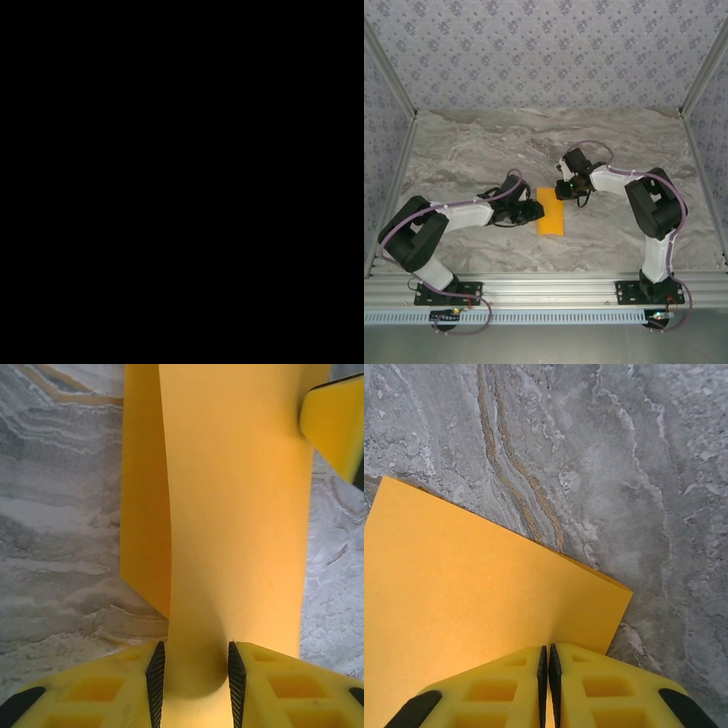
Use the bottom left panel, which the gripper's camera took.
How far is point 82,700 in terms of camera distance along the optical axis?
0.215 feet

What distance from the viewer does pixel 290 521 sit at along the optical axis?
0.137 metres

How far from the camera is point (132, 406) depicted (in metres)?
0.085

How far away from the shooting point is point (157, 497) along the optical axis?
95 mm

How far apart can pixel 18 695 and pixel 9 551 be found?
0.111ft

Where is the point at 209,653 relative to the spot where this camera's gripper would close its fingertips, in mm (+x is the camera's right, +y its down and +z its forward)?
(5, 4, 15)

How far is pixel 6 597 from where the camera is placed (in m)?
0.078

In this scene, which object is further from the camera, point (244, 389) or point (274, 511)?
point (274, 511)

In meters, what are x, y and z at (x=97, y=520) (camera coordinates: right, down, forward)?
(-0.024, -0.007, 0.087)

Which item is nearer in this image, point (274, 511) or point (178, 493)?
point (178, 493)

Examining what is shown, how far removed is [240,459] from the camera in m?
0.110

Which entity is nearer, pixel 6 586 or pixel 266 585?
pixel 6 586

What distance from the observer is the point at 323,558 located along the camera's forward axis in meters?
0.167

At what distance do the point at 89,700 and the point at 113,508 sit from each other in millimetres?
51

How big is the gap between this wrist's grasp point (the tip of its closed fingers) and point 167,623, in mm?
22

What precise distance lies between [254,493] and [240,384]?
3.9 centimetres

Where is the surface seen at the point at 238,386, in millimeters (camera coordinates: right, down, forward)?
(20, -56, 104)

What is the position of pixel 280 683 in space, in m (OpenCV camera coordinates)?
(0.023, 0.032, 0.069)

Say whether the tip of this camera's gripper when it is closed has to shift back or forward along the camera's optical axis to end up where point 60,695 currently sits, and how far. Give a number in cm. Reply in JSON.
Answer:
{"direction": "back", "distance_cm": 3.1}

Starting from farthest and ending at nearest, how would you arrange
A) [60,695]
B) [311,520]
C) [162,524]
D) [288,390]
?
1. [311,520]
2. [288,390]
3. [162,524]
4. [60,695]

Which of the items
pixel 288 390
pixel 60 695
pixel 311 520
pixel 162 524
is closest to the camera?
pixel 60 695

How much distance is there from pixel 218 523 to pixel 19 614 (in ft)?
0.226

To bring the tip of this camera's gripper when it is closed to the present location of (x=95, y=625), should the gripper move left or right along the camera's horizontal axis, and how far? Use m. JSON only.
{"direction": "left", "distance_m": 0.032}

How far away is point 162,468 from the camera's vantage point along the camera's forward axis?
0.094 m

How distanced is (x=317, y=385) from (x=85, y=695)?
0.478 ft

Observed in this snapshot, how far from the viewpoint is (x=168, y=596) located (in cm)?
10.5

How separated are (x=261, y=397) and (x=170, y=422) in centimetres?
4.2
